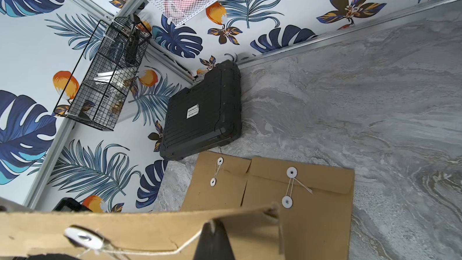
[request] What lateral correction lines the TCP up with the white disc at (286, 200)?
A. right 16 centimeters
B. left 16 centimeters
[reply] A.
[request] What's the approach-axis offset to the white disc at (286, 200) from the fingertips?
A. 27 centimeters
B. 40 centimeters
C. 61 centimeters
[reply] A.
